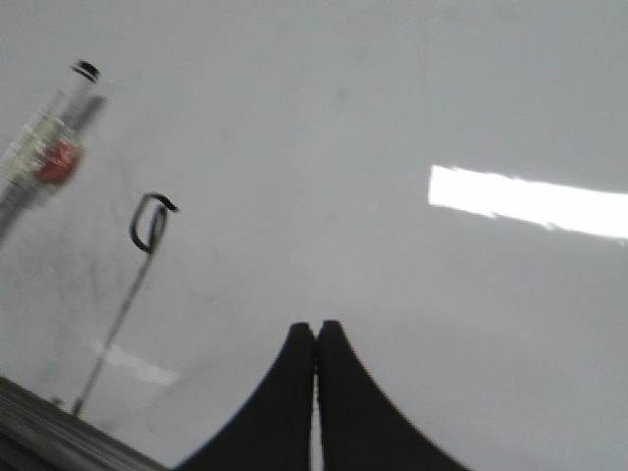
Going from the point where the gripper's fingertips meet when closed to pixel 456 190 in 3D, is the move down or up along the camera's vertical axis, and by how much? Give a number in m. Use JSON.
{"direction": "up", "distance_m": 0.048}

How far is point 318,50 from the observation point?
11.56 inches

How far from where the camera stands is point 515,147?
23.1 cm

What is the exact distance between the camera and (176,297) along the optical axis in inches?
9.73

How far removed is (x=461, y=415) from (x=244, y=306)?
0.11 meters

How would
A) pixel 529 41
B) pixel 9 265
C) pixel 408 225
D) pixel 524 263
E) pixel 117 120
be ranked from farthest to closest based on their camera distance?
pixel 117 120 > pixel 9 265 > pixel 529 41 > pixel 408 225 > pixel 524 263

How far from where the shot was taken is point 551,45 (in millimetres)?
249

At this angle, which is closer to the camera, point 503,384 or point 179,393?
point 503,384

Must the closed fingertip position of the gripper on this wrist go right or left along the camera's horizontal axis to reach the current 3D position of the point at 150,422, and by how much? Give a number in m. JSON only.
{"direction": "left", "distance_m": 0.077}

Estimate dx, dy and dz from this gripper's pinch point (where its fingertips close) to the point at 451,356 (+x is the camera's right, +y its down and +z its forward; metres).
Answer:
(0.054, 0.022, 0.081)

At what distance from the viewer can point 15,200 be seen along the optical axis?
0.31 meters

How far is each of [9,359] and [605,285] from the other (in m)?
0.29

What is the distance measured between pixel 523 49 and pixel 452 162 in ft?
0.25

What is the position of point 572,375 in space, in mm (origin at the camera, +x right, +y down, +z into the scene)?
(97, 57, 184)

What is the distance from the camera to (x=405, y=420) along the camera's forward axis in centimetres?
7.4

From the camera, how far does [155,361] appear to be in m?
0.23

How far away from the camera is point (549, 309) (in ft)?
0.65

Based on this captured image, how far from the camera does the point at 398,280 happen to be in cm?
21.9

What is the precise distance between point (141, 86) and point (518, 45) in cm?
23.4

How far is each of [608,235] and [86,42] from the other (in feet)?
1.19

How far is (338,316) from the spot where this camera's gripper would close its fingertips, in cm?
10.3

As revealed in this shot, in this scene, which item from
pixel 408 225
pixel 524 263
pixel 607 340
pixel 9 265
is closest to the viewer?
pixel 607 340

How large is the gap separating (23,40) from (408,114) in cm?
32.5

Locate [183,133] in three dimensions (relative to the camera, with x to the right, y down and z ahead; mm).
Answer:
(-82, -56, 296)

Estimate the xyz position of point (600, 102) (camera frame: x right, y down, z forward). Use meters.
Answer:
(0.133, -0.058, 0.229)

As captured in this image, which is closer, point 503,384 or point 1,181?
point 503,384

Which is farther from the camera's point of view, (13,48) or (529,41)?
(13,48)
